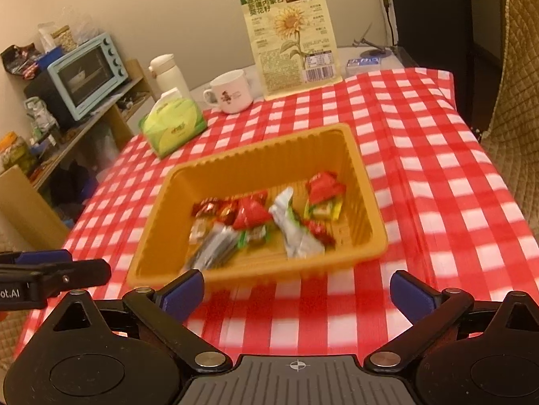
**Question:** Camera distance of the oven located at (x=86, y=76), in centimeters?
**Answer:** 104.3 cm

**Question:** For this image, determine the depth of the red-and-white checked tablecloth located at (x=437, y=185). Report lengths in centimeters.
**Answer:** 36.0 cm

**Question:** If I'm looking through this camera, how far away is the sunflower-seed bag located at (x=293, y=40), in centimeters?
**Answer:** 61.4 cm

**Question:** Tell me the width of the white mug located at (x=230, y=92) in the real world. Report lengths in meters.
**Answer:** 0.081 m

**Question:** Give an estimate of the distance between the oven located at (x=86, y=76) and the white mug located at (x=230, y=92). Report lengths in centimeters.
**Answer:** 98.4 cm

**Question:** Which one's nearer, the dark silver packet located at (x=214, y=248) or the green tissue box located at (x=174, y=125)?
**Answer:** The dark silver packet

